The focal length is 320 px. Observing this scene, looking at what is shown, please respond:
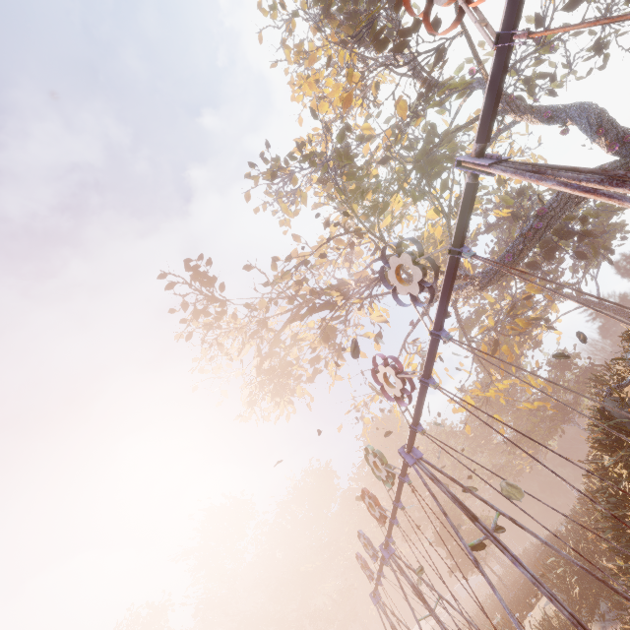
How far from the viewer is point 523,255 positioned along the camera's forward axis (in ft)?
47.9

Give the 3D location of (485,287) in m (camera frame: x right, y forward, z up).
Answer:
(8.75, 16.14, 1.39)

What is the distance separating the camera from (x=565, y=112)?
15094mm

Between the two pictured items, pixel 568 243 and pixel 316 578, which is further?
pixel 316 578

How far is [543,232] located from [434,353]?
13.0 metres

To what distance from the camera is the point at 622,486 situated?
32.7ft

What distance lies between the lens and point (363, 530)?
55.8 m

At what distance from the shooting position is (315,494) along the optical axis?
6788 cm

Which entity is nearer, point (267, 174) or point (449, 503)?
point (267, 174)

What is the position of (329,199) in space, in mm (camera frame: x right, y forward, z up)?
(966, 21328, 7831)

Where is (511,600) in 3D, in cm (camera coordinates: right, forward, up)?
(1570, 2519, -2287)

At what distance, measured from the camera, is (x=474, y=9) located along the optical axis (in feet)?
10.1

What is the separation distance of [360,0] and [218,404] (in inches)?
1172

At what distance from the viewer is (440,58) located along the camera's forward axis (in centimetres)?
1503

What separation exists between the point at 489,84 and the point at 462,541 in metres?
6.94

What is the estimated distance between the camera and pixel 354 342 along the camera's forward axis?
5688mm

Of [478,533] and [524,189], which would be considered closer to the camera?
[524,189]

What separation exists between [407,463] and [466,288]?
12.6m

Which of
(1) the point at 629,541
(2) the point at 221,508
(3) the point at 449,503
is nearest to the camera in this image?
(1) the point at 629,541

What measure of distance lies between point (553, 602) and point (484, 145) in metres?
6.86

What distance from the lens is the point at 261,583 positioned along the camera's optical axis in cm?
5391

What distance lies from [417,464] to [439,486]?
576 millimetres

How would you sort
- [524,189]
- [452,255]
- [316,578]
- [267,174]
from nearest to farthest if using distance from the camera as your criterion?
[452,255] → [267,174] → [524,189] → [316,578]
